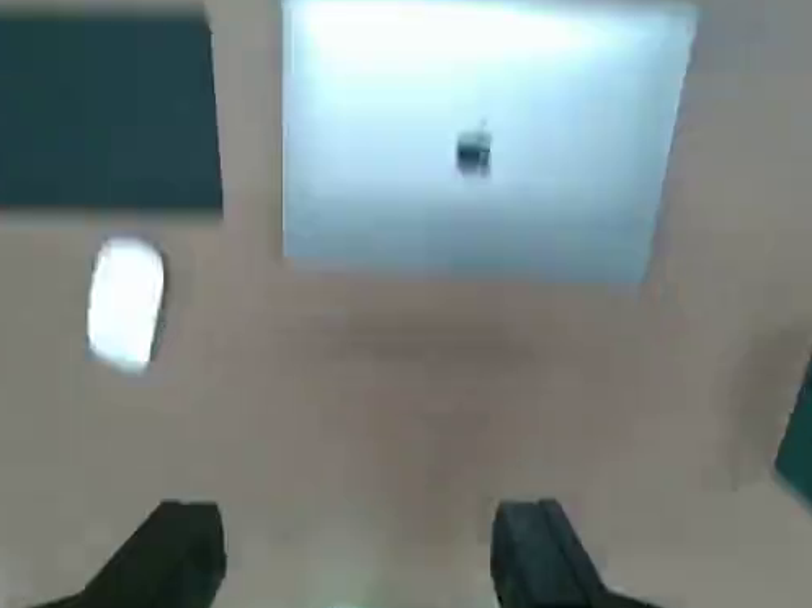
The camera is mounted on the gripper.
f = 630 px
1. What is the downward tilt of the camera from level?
Approx. 72 deg
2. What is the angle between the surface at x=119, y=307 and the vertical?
Approx. 89 deg
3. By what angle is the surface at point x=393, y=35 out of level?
Approx. 1 deg
